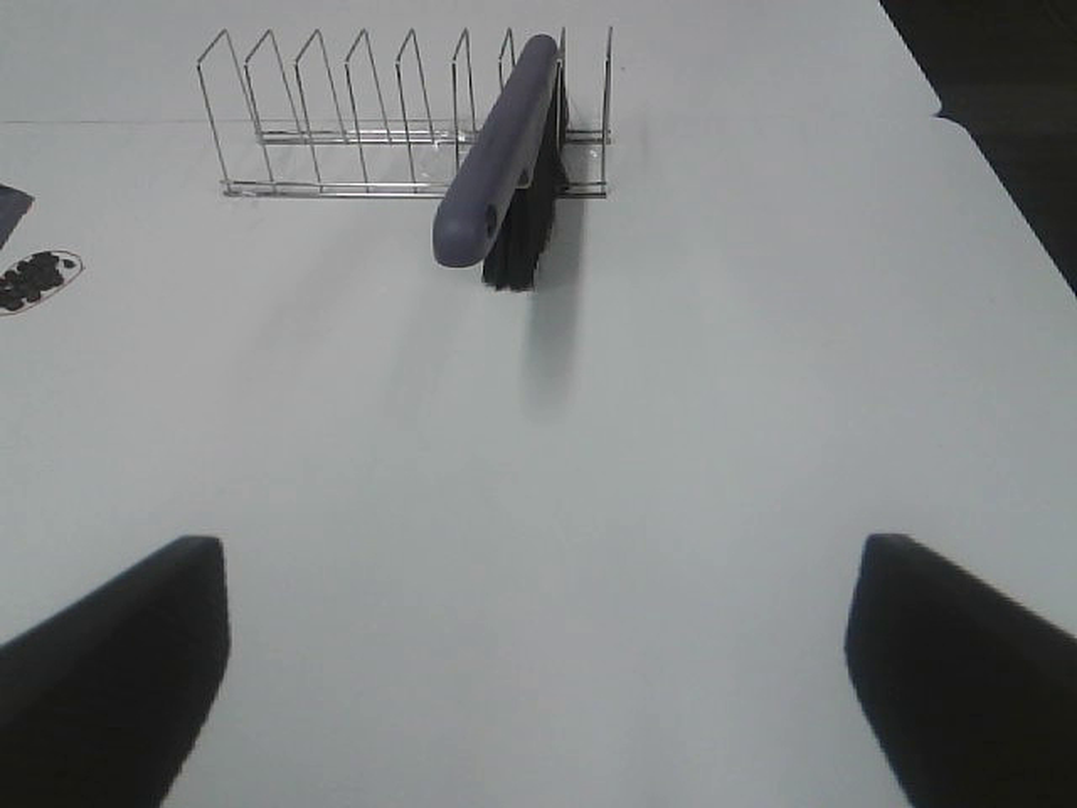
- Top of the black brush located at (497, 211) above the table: 5.5 inches.
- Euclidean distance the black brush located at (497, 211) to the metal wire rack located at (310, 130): 13.5 inches.
